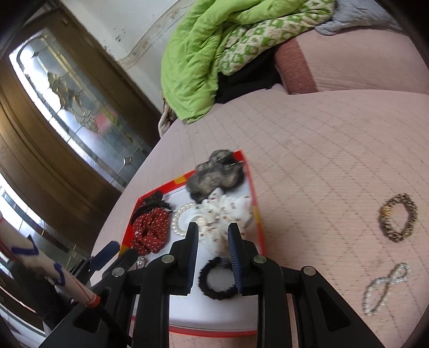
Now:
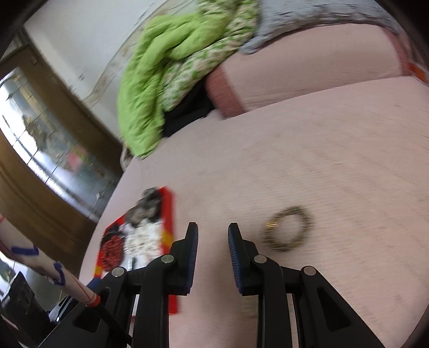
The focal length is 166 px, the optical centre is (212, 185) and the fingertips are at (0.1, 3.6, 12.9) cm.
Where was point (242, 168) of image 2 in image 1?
[337, 146]
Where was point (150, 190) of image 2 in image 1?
[220, 152]
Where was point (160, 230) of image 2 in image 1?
[248, 206]
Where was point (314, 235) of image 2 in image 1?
[418, 226]
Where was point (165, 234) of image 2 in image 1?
[254, 212]
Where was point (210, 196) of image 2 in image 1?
[303, 170]
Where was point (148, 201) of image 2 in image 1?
[224, 165]
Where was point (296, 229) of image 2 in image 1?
[407, 218]
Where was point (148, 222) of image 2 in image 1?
[223, 194]
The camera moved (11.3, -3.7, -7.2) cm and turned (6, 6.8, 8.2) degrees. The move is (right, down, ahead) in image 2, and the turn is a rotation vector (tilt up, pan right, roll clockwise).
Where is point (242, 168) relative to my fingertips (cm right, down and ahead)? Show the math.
Same point in image 1: (337, 146)
Lens distortion: too large to triangulate
Depth by eye ≈ 30.5 cm
Right of the camera ≈ 5.7 cm
Down from the camera ≈ -3.2 cm
Offset = (right, down, depth) - fingertips = (5.7, -3.2, 30.5) - (0.1, 3.6, 12.9) = (5.6, -6.8, 17.6) cm
Between the fingers? no
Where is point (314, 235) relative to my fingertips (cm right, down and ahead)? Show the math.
Same point in image 1: (418, 226)
Lens distortion: too large to triangulate
Depth by eye ≈ 16.3 cm
Right of the camera ≈ 12.1 cm
Down from the camera ≈ 5.9 cm
Offset = (right, down, depth) - fingertips = (12.1, 5.9, 16.3) - (0.1, 3.6, 12.9) = (12.0, 2.3, 3.4) cm
Between the fingers? no
